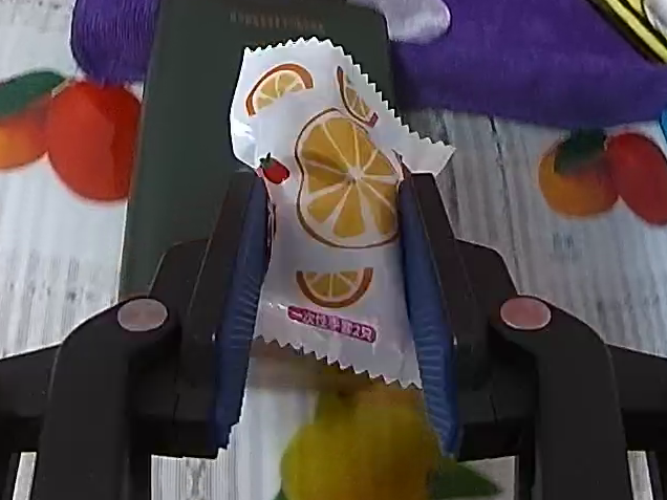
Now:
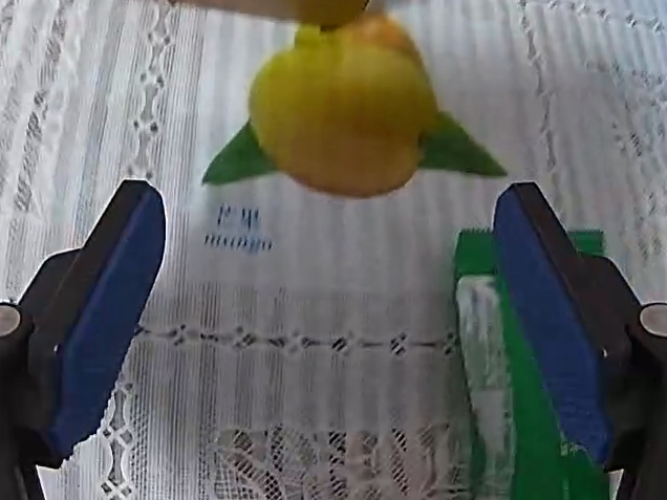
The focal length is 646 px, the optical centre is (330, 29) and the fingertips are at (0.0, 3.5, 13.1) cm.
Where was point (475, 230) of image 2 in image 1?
out of view
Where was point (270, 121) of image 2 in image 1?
[298, 483]
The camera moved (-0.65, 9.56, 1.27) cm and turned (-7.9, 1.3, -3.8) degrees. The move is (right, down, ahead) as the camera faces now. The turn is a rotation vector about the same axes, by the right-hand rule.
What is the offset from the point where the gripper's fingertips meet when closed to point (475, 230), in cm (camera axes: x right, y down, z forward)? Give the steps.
Same point in image 1: out of view, so can't triangulate
Depth by eye ≈ 16.4 cm
Right of the camera ≈ 3.9 cm
Down from the camera ≈ 5.4 cm
From the fingertips = (right, down, depth) - fingertips = (3.9, 5.4, 16.4) - (0.0, 3.5, 13.1) = (3.9, 1.9, 3.3) cm
Would the fingertips close on that exact spot? no
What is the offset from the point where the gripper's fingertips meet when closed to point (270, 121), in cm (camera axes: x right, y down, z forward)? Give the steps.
Same point in image 1: (298, 483)
Lens distortion: too large to triangulate
Depth by eye ≈ 17.4 cm
Right of the camera = (x - centre x) · depth / focal length = (270 - 330) · 17.4 / 646 = -1.6 cm
Down from the camera = (y - centre y) · depth / focal length = (121 - 29) · 17.4 / 646 = 2.5 cm
From the fingertips = (right, down, depth) - fingertips = (-1.6, 2.5, 17.4) - (0.0, 3.5, 13.1) = (-1.6, -1.0, 4.3) cm
Would the fingertips close on that exact spot? no
